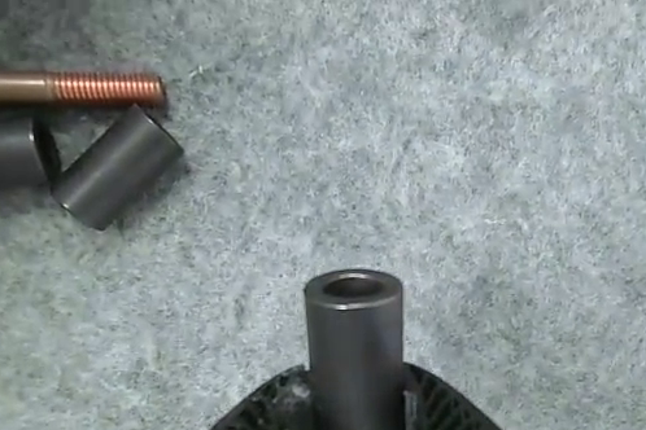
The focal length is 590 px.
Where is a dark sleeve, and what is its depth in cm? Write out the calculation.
Position in the image: (356, 368)
Endpoints: (309, 368), (405, 365)
Size in pixels = sqrt((405 - 309)^2 + (368 - 365)^2) = 96 px
Actual size ≈ 1.9 cm
Distance = focal length * actual size / size in pixels = 590 * 1.9 / 96 = 11.7 cm
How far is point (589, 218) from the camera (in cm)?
21.5
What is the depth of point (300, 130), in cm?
18.5
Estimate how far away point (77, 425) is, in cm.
18.4
